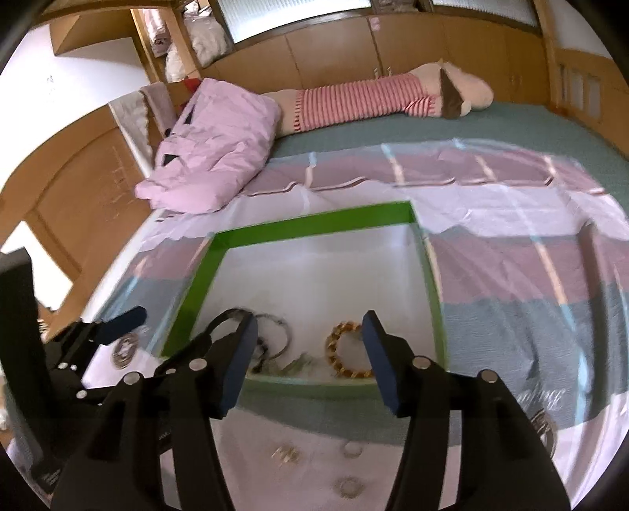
What depth does the camera see the point at (349, 271) at? Answer in inches.
Answer: 12.5 in
What depth does the camera see the point at (316, 107) at? Answer in inches.
Answer: 31.7 in
What depth does the camera see the point at (259, 106) at? Answer in inches.
Answer: 27.3 in
What depth does the camera see the point at (182, 232) at? Answer in inches.
Answer: 21.6 in
What depth does the camera see the point at (121, 159) at? Answer in inches.
Answer: 21.9 in
What depth does the camera see the point at (141, 379) at? Answer in inches.
Answer: 2.4 in
How far away from the viewer does the point at (155, 203) sit? Answer in inches.
Answer: 22.3 in
Let me check the distance from the point at (182, 232) to the point at (259, 106). Answer in inches.
Answer: 19.4 in
